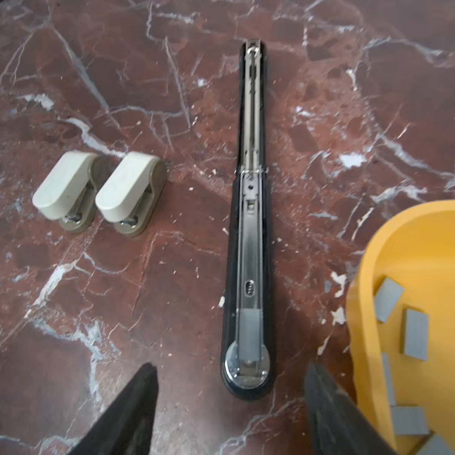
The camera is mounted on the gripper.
I want to know the distance between the gripper fingertips and the yellow bin at (366, 276). -> 78 millimetres
Tell me whether the grey strip at (250, 333) or the stapler at (250, 236) is closer to the end effector's fingertips. -> the grey strip
